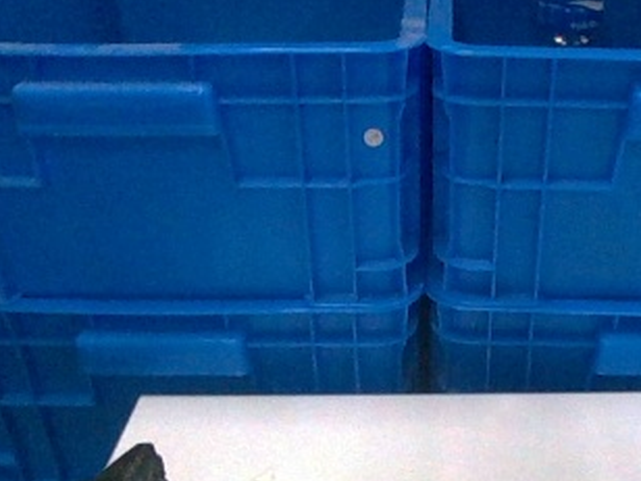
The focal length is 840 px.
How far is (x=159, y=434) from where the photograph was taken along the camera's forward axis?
495mm

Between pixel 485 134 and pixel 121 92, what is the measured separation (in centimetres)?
18.7

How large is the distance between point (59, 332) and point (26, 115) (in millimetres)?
143

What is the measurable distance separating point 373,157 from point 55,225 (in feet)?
0.607

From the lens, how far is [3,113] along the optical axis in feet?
1.547

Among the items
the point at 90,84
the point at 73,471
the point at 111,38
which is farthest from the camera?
the point at 111,38

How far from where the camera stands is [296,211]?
1.571 ft

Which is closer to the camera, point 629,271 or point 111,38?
point 629,271

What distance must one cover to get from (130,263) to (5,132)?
9.5cm

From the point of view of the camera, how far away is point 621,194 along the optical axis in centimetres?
45.7

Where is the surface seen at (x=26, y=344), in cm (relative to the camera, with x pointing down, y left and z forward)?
(6.5, 17.8, 54.3)

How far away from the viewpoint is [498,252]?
485 mm

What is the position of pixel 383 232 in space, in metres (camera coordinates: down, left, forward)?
(-0.005, -0.037, 0.484)

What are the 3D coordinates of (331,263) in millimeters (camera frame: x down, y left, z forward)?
(14, -7, 495)

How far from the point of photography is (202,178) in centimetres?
47.4

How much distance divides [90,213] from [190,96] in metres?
0.103

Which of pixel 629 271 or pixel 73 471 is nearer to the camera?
pixel 629 271

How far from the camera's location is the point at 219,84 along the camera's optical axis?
44.4 cm

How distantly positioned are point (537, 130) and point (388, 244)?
0.355ft

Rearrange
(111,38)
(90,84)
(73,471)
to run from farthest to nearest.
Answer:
(111,38), (73,471), (90,84)

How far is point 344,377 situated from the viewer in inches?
20.87

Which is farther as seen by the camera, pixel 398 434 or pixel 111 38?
pixel 111 38

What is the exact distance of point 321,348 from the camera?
1.706ft
